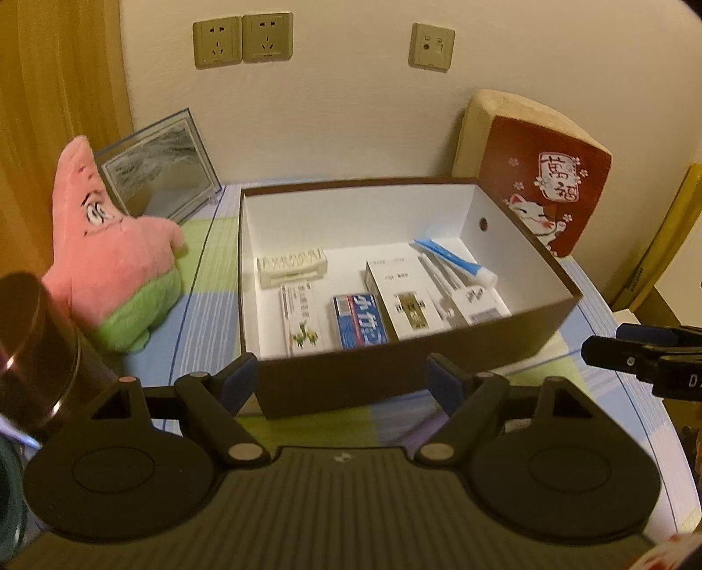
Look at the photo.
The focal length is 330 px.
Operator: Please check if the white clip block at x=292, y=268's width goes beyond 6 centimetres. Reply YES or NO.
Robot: NO
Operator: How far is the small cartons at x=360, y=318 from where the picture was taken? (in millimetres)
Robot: 361 millimetres
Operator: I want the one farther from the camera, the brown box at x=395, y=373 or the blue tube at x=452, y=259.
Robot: The blue tube
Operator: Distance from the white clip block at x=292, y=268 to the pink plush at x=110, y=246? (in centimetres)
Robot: 21.7 centimetres
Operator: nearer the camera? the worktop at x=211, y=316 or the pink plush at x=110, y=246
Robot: The pink plush
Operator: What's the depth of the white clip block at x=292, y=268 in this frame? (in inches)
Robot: 15.6 inches
